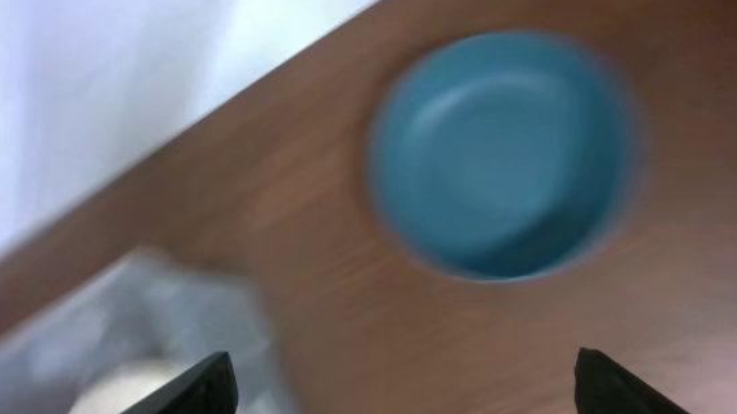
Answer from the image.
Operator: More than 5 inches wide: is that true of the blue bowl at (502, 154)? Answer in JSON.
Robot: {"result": true}
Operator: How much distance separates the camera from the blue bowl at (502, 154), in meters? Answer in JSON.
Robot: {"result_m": 0.393}
